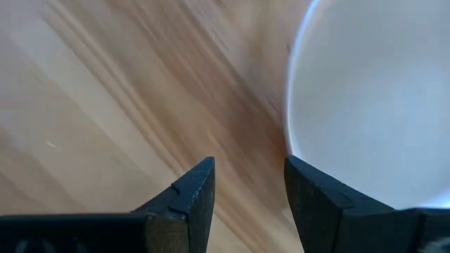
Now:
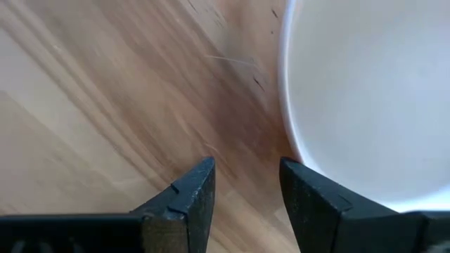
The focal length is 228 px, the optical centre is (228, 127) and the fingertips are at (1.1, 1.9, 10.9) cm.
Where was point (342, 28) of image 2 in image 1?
[344, 61]
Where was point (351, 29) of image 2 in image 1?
[352, 62]
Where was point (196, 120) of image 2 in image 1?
[220, 132]
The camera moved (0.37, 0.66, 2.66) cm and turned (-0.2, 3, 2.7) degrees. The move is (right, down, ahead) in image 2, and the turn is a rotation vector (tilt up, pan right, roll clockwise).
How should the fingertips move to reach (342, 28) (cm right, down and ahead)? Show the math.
In image 1: (344, 61)
Lens distortion: small
With the camera's turn undone = (344, 61) rotated by (0.2, -3, -2.7) degrees = (326, 57)
Shift in y = 57 - 28 = 29 px
Pixels from centre = 57 - 127 = -70 px
Depth = (focal length * move down - pixels from centre * move ahead) / shift = (228 * 0.66 - (-70) * 2.66) / 29 = (150.48 - (-186.2)) / 29 = 336.68 / 29 = 11.6 cm
Right of the camera = (x - centre x) * depth / focal length = (342 - 228) * 11.6 / 228 = 5.8 cm
Down from the camera = (y - centre y) * depth / focal length = (28 - 127) * 11.6 / 228 = -5.0 cm
Offset = (right, down, depth) - fingertips = (5.8, -5.0, 11.6) - (1.1, 1.9, 10.9) = (4.7, -6.9, 0.7) cm
Between the fingers? no
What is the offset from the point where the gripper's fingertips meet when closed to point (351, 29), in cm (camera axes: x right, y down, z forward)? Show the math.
In image 1: (352, 62)
Lens distortion: small
With the camera's turn undone = (352, 62) rotated by (0.2, -3, -2.7) degrees = (334, 57)
Shift in y = 57 - 29 = 28 px
Pixels from centre = 57 - 127 = -70 px
Depth = (focal length * move down - pixels from centre * move ahead) / shift = (228 * 0.66 - (-70) * 2.66) / 28 = (150.48 - (-186.2)) / 28 = 336.68 / 28 = 12.0 cm
Right of the camera = (x - centre x) * depth / focal length = (351 - 228) * 12.0 / 228 = 6.5 cm
Down from the camera = (y - centre y) * depth / focal length = (29 - 127) * 12.0 / 228 = -5.2 cm
Offset = (right, down, depth) - fingertips = (6.5, -5.2, 12.0) - (1.1, 1.9, 10.9) = (5.4, -7.1, 1.1) cm
Between the fingers? no
